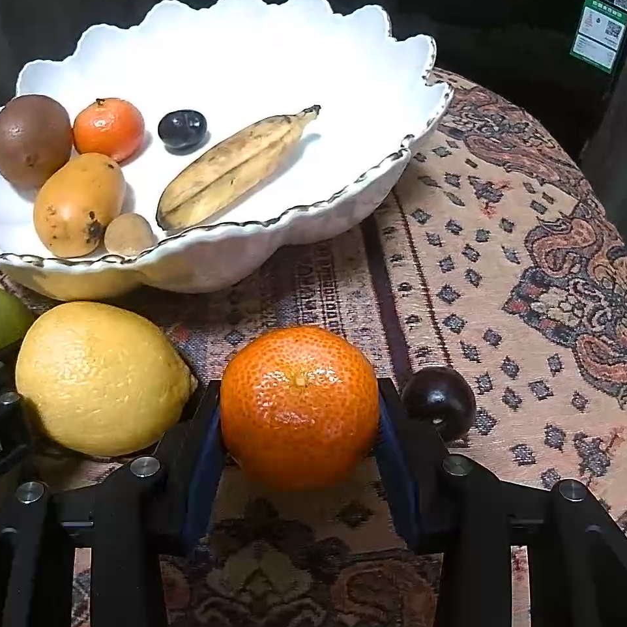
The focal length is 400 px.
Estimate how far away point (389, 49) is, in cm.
20.8
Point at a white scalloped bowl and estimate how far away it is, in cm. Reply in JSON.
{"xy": [244, 60], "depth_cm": 26.8}
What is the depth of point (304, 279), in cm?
18.1
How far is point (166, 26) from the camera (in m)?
0.264
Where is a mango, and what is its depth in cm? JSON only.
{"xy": [73, 207], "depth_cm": 16.1}
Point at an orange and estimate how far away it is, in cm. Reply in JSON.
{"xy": [298, 392], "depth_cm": 9.4}
